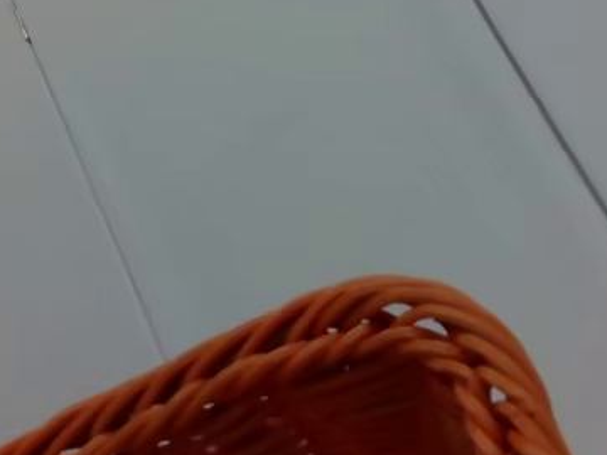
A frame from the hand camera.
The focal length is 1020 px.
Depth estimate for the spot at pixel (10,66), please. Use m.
0.719
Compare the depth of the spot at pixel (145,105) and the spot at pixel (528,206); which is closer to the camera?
spot at pixel (528,206)
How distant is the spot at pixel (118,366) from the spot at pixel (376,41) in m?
0.261
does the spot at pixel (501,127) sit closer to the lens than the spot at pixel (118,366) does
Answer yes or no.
Yes
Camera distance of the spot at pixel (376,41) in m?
0.517
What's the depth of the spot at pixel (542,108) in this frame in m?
0.459
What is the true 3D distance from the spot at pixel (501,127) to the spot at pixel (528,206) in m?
0.040
